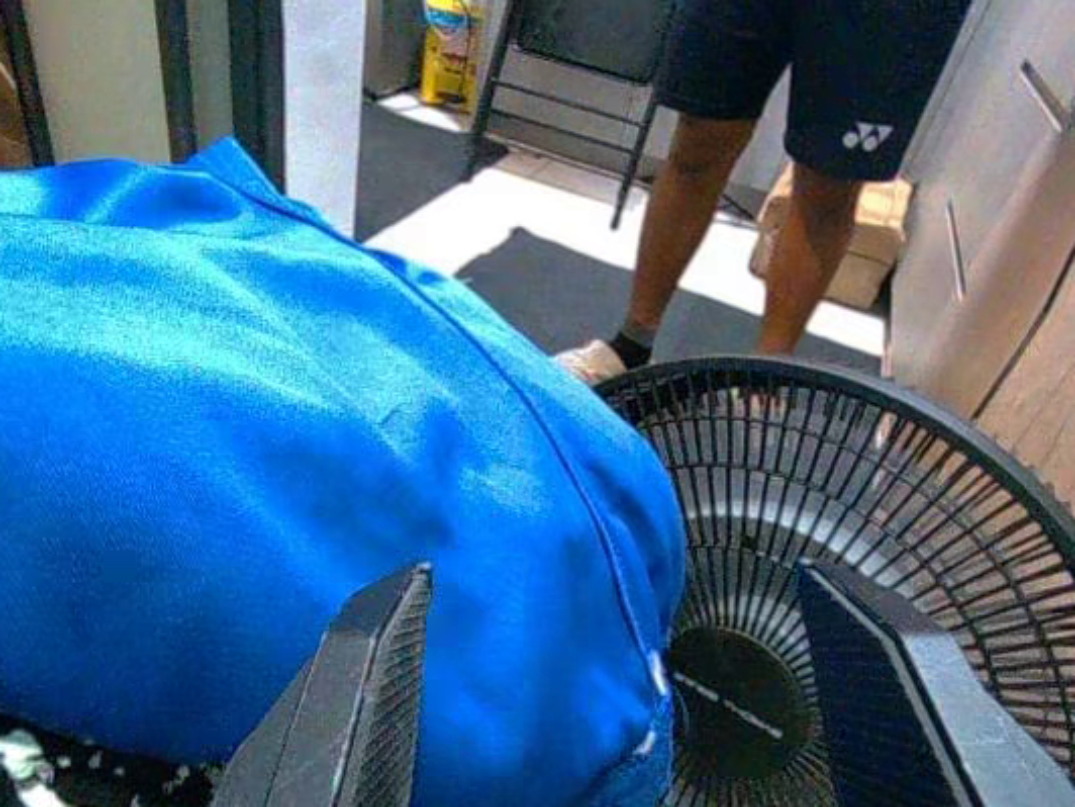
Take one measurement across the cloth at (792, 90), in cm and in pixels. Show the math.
Real span: about 32.5 cm
Endpoints: (659, 90), (932, 90)
Span in the image = 932 - 659 = 273 px
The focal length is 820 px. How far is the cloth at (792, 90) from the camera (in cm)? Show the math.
Distance from the camera = focal length * real span / span in the image = 820 * 32.5 / 273 = 97.6 cm
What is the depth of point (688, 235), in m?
1.16
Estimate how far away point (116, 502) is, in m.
0.12
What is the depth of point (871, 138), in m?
0.98
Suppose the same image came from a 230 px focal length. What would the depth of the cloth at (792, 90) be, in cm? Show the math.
Distance from the camera = focal length * real span / span in the image = 230 * 32.5 / 273 = 27.4 cm
